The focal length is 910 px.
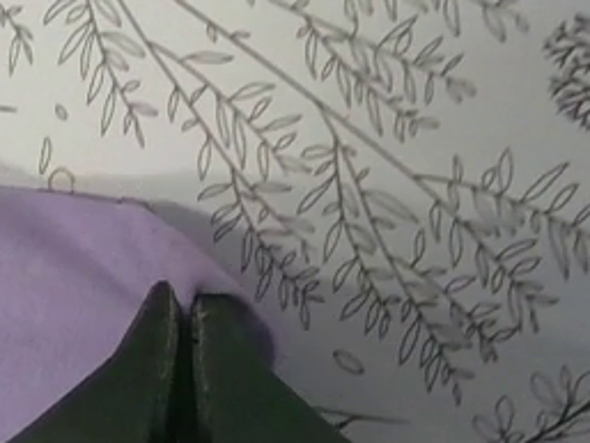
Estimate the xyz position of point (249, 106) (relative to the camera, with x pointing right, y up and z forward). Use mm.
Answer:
(-8, 20, 159)

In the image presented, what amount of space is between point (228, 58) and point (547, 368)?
7.4 centimetres

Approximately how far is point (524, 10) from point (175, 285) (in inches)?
2.98

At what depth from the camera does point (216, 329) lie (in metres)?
0.12

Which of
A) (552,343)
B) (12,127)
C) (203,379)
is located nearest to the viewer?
(203,379)

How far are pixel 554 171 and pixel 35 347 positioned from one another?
0.10m

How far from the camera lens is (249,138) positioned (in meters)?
0.16

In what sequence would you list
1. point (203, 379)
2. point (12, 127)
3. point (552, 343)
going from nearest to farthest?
1. point (203, 379)
2. point (552, 343)
3. point (12, 127)

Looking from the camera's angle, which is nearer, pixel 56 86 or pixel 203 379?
pixel 203 379

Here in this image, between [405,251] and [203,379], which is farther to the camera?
[405,251]

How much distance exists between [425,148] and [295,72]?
2.6cm

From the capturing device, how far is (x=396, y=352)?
15.8 centimetres

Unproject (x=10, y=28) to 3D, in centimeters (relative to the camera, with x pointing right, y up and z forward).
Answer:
(-5.5, 3.7, 16.9)

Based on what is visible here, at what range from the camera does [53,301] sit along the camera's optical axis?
0.558 feet

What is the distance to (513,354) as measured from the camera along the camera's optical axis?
0.500 feet

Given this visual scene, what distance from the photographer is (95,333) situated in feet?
0.55

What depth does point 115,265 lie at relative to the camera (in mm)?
167

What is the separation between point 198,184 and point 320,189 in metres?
0.02

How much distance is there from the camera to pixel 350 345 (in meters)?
0.16

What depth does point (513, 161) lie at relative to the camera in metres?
0.15

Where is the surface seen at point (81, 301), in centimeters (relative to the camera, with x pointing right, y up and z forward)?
(-4.1, -1.5, 16.9)

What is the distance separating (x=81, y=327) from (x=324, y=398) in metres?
0.05
